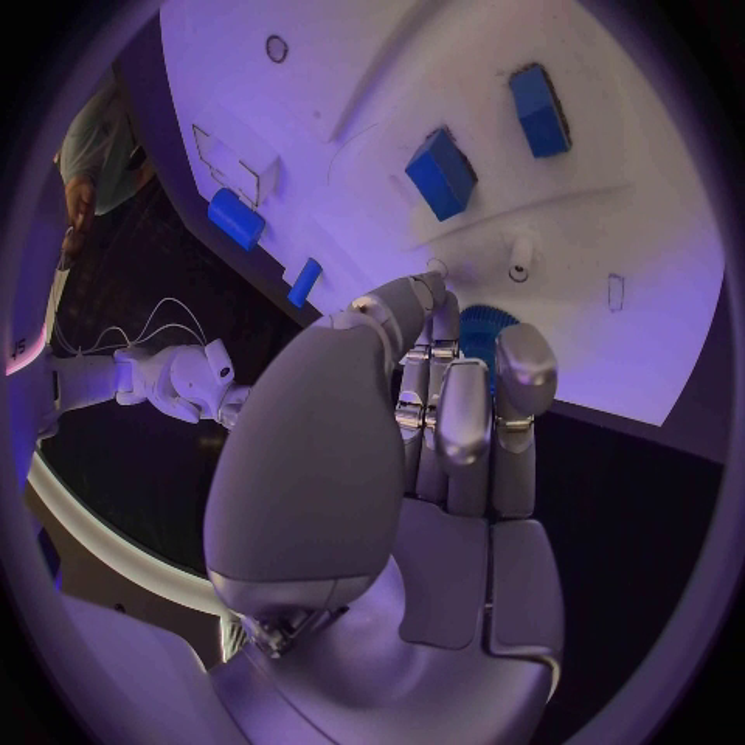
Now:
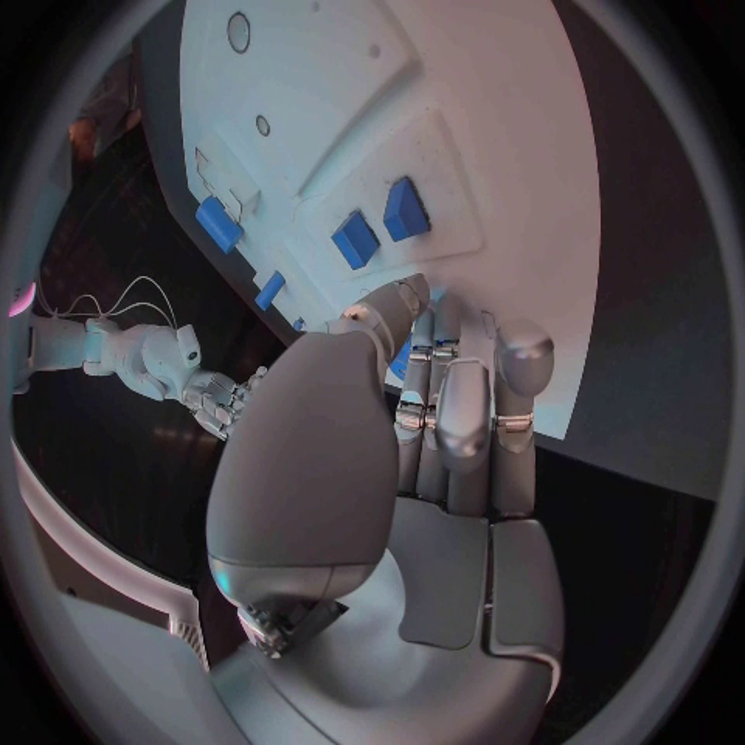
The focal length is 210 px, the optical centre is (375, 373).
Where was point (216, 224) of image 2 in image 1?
[232, 218]
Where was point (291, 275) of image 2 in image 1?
[328, 259]
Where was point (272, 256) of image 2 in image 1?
[302, 241]
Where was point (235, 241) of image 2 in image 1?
[256, 235]
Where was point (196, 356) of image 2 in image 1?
[228, 372]
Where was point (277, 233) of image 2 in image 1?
[306, 208]
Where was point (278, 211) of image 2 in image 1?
[306, 176]
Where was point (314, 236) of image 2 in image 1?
[361, 193]
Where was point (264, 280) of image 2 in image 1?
[295, 274]
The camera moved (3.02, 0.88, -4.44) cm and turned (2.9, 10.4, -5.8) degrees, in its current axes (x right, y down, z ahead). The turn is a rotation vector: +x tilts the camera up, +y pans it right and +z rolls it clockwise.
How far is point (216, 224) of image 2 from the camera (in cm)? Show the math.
In image 1: (232, 218)
Lens distortion: too large to triangulate
Depth ≈ 18.3 cm
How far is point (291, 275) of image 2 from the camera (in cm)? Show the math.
In image 1: (328, 259)
Lens distortion: too large to triangulate
Depth ≈ 21.2 cm
